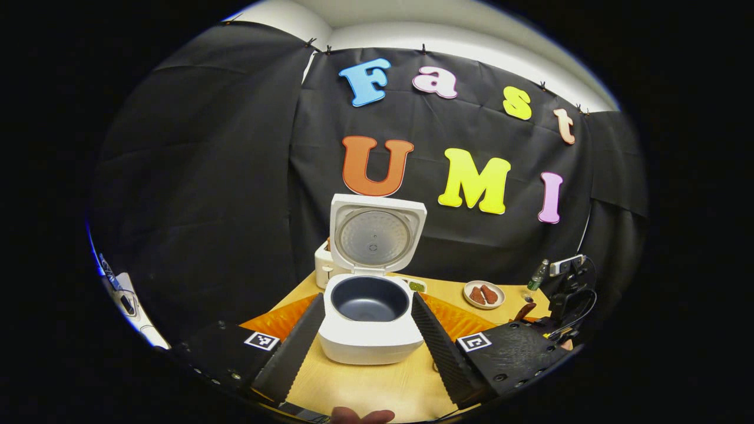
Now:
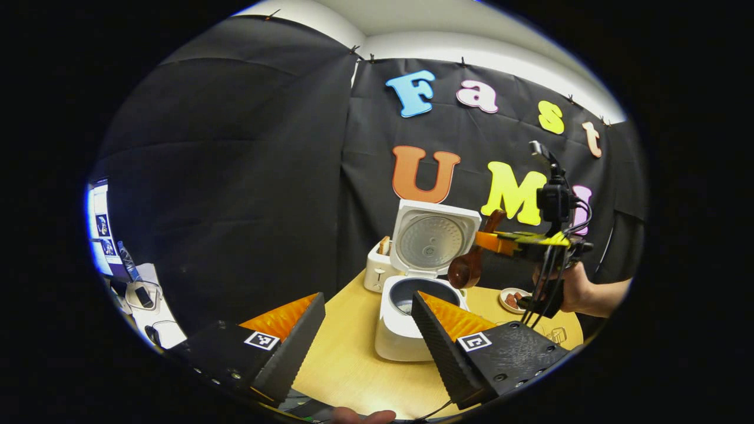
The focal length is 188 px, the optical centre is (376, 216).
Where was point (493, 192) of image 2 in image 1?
[451, 180]
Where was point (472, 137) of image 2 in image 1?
[427, 124]
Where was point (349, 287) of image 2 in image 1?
[302, 286]
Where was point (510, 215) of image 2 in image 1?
[470, 204]
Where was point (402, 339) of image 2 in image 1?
[336, 344]
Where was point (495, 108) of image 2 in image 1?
[454, 93]
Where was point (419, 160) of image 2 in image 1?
[370, 150]
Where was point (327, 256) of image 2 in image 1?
[284, 254]
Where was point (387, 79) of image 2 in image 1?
[341, 69]
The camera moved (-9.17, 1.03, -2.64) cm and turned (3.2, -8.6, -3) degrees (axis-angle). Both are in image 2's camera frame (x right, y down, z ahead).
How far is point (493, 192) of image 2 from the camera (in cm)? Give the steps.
In image 1: (451, 180)
Lens distortion: too large to triangulate
Depth ≈ 73.3 cm
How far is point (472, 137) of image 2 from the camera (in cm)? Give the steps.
In image 1: (427, 124)
Lens distortion: too large to triangulate
Depth ≈ 72.3 cm
